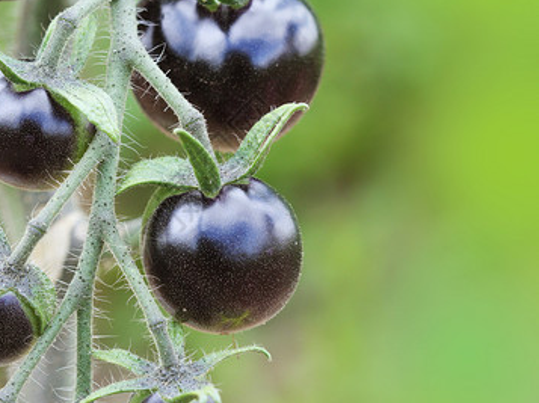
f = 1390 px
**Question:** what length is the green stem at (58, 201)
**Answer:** around 3.0 cm

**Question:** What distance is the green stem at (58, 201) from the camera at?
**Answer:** around 25.7 cm

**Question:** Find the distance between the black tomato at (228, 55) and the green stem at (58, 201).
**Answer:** around 6.5 cm

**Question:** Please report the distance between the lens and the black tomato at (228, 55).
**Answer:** around 30.4 cm

